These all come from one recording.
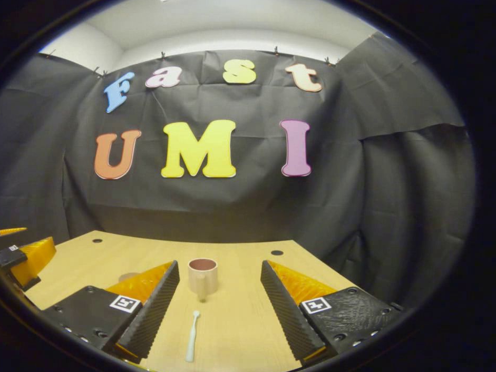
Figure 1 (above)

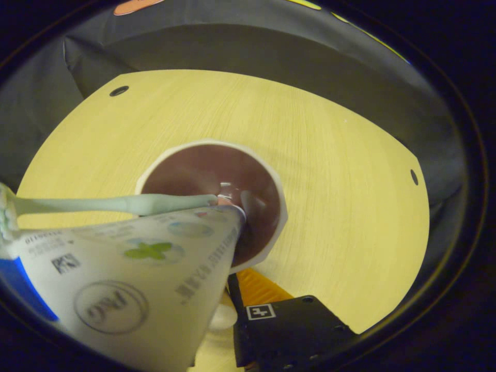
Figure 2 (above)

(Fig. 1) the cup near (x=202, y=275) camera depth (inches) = 13.4
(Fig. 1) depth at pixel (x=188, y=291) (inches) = 14.3
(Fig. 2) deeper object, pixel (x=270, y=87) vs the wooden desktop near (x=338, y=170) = pixel (x=270, y=87)
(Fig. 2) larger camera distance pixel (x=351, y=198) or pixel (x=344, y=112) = pixel (x=344, y=112)
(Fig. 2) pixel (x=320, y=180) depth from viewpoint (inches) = 8.1
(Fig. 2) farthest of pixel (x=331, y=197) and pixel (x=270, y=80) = pixel (x=270, y=80)
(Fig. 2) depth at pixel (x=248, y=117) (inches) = 9.0
